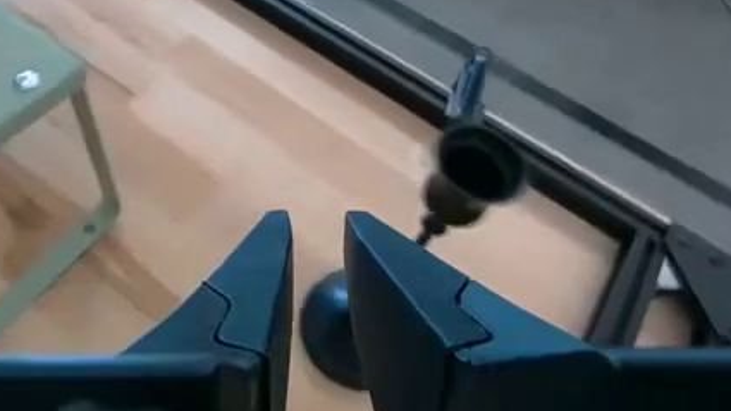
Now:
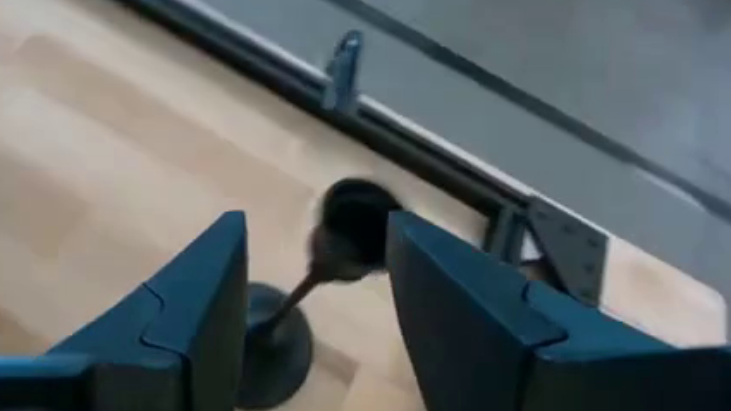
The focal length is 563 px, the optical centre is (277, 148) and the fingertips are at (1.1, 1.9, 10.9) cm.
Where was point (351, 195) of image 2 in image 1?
[468, 140]
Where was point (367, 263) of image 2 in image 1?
[486, 198]
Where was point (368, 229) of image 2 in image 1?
[485, 172]
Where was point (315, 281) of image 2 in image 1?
[430, 234]
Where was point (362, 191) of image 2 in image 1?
[478, 137]
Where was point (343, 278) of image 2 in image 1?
[460, 222]
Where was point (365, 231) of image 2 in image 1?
[481, 173]
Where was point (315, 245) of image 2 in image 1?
[429, 194]
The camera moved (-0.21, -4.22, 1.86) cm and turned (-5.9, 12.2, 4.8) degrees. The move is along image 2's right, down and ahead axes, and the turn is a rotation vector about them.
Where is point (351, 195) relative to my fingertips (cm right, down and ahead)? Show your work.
In image 1: (468, 140)
Lens distortion: small
With the camera's turn undone = (468, 140) rotated by (5.9, -12.2, -4.8) degrees = (339, 73)
Disparity in y = 73 − 195 = -122 px
Pixels from centre = 73 − 148 = -75 px
Depth = (focal length × move down − pixels from centre × move ahead) / disparity = (563 × (-4.22) − (-75) × 1.86) / (-122) = (-2375.86 − (-139.5)) / (-122) = -2236.36 / (-122) = 18.3 cm
Right of the camera = (x − centre x) × depth / focal length = (351 − 277) × 18.3 / 563 = 2.4 cm
Down from the camera = (y − centre y) × depth / focal length = (195 − 148) × 18.3 / 563 = 1.5 cm
Offset = (right, down, depth) − fingertips = (2.4, 1.5, 18.3) − (1.1, 1.9, 10.9) = (1.3, -0.4, 7.4) cm
Would closing now pinch that exact spot? no
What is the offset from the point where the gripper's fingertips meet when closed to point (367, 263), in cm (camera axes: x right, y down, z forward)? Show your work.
In image 1: (486, 198)
Lens distortion: small
With the camera's turn undone = (486, 198) rotated by (5.9, -12.2, -4.8) degrees = (358, 127)
Disparity in y = 127 − 263 = -136 px
Pixels from centre = 127 − 148 = -21 px
Depth = (focal length × move down − pixels from centre × move ahead) / disparity = (563 × (-4.22) − (-21) × 1.86) / (-136) = (-2375.86 − (-39.06)) / (-136) = -2336.8 / (-136) = 17.2 cm
Right of the camera = (x − centre x) × depth / focal length = (367 − 277) × 17.2 / 563 = 2.7 cm
Down from the camera = (y − centre y) × depth / focal length = (263 − 148) × 17.2 / 563 = 3.5 cm
Offset = (right, down, depth) − fingertips = (2.7, 3.5, 17.2) − (1.1, 1.9, 10.9) = (1.6, 1.6, 6.3) cm
Would closing now pinch that exact spot? no
